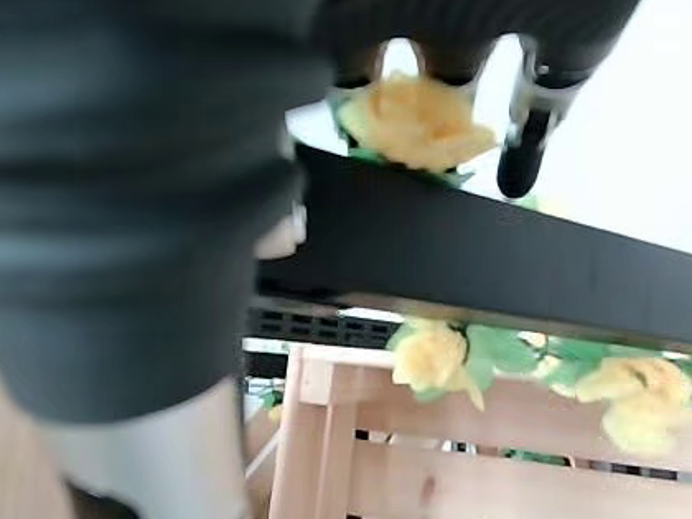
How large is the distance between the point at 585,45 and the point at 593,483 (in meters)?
0.460

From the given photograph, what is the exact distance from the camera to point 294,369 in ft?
1.309

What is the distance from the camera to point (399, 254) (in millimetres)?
136

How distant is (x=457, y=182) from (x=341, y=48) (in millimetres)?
72

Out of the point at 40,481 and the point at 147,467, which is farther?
the point at 40,481

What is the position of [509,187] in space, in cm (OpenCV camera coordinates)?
(5.5, -2.4, 17.6)

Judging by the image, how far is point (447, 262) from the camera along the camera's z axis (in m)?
0.141

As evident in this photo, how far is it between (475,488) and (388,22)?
0.470 metres

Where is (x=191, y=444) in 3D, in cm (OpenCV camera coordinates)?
(-2.0, 2.4, 6.6)

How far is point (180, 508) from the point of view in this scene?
0.225 feet

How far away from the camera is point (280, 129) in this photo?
5.8cm

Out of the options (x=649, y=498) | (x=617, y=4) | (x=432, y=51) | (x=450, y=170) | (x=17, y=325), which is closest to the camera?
(x=17, y=325)

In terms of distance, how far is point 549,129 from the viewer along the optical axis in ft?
0.500

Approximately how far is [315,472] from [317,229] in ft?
1.162

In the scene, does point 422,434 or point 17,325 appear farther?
point 422,434

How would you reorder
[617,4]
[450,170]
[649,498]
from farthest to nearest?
[649,498] > [450,170] > [617,4]

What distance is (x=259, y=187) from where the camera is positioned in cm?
5.7

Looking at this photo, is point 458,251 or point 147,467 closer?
point 147,467

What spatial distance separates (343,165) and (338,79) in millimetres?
20

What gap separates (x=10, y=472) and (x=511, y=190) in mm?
156

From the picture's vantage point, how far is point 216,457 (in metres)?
0.069

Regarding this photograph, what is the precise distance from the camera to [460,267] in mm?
142

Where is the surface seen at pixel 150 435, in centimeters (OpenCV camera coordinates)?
(-2.4, 2.2, 6.3)
